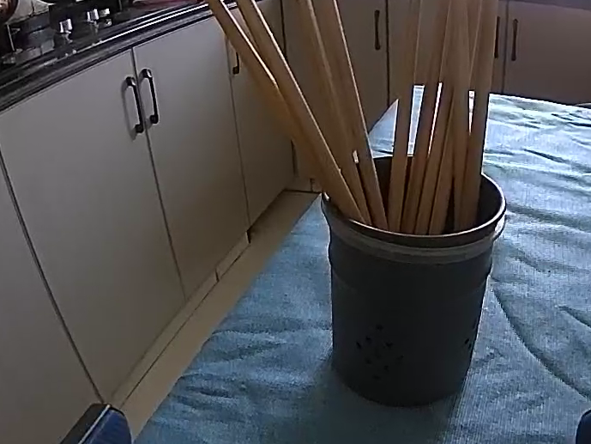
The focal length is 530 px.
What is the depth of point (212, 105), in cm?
132.5
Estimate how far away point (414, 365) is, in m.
0.239
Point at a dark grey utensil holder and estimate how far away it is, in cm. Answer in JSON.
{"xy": [409, 301], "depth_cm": 21.8}
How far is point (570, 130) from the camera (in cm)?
56.7
